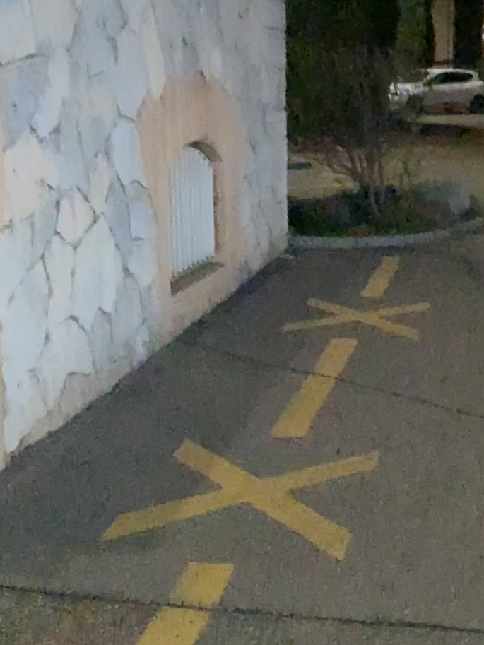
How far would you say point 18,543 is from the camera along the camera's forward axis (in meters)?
3.59

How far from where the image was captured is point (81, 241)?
488 cm

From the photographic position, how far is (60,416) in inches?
187

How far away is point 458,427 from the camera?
4.61 meters

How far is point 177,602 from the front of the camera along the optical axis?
3.19 m

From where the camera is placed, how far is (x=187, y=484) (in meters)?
4.04

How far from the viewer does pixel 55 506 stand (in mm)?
3882

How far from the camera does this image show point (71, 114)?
185 inches
